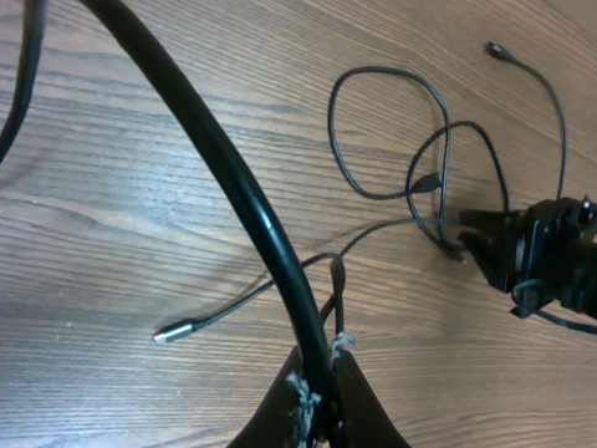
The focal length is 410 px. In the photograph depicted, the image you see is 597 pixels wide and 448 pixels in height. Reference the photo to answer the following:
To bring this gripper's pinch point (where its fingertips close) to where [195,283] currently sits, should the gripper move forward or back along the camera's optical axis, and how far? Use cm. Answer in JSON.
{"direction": "forward", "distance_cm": 23.7}

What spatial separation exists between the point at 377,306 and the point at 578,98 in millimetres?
440

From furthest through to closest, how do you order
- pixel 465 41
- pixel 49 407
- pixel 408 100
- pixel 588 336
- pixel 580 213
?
1. pixel 588 336
2. pixel 465 41
3. pixel 408 100
4. pixel 580 213
5. pixel 49 407

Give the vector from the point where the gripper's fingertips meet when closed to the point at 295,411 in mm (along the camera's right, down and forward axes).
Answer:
(-7, -4, -31)

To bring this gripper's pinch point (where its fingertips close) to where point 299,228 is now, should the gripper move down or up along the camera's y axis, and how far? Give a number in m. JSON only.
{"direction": "up", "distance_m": 0.030}

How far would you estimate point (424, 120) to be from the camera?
0.426 m

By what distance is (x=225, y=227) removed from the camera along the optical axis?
340 millimetres

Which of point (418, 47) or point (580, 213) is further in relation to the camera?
point (418, 47)

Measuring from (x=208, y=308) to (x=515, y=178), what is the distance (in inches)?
15.90

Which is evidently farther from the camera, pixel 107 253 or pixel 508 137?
pixel 508 137

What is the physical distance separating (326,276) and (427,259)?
0.127 m

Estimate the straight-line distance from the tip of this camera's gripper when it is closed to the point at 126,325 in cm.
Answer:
25.8

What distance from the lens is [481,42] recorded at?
460mm

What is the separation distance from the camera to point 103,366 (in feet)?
1.002

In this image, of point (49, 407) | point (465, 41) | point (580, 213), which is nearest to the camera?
point (49, 407)

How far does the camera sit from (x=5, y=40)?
274 millimetres

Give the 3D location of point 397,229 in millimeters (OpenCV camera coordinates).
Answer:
(104, 6, 416)

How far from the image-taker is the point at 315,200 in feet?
1.226

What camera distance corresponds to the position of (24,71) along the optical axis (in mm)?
276

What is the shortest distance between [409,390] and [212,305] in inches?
9.57

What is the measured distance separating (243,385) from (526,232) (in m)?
0.274

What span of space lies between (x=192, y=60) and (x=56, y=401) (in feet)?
0.883

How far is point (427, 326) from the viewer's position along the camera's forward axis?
0.439 meters

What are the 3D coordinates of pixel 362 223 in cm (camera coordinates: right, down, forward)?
(6.4, -0.1, 39.7)

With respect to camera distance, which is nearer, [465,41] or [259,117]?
[259,117]

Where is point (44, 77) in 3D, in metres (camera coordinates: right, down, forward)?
(-0.171, -0.099, 0.283)

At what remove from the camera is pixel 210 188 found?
333 millimetres
